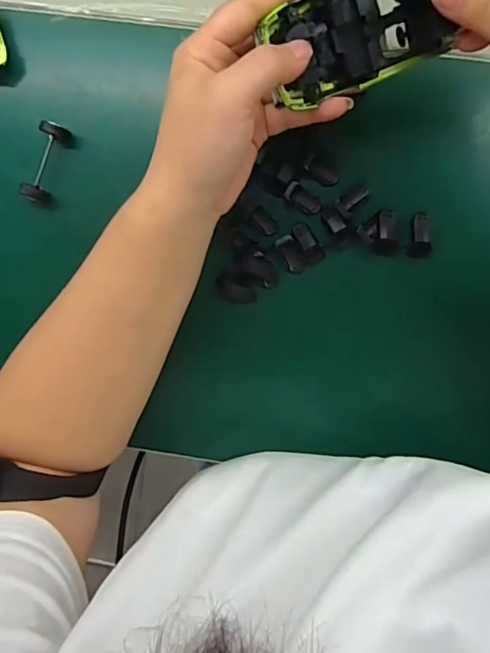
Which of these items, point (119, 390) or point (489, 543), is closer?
point (489, 543)

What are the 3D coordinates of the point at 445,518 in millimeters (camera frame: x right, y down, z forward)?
(99, 94, 267)

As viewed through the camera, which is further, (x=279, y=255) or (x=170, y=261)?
(x=279, y=255)

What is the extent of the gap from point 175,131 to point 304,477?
0.21 m

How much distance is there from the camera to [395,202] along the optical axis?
1.107 ft

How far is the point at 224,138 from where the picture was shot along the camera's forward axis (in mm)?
237

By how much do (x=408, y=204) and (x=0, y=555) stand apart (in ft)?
1.02

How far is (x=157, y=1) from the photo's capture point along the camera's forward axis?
0.32 meters

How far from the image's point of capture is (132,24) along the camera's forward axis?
322 mm

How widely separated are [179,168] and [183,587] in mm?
197

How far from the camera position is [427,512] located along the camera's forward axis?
272 mm

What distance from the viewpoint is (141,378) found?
0.33 metres

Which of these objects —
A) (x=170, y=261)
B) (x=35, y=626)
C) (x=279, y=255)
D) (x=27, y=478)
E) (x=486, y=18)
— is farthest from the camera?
(x=279, y=255)

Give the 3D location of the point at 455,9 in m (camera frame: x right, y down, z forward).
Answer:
(0.094, -0.142, 0.214)

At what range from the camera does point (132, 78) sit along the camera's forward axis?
330 mm

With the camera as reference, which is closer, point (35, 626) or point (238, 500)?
point (35, 626)

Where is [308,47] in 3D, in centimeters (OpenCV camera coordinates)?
(3.1, -14.0, 24.0)

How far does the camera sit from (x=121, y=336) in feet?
0.96

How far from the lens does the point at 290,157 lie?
331 mm

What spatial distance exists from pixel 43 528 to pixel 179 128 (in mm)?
223

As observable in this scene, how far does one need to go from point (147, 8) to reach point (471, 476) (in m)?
0.36

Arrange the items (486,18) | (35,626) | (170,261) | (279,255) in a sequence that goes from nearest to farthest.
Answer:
(486,18) → (35,626) → (170,261) → (279,255)

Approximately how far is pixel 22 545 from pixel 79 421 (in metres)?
0.07
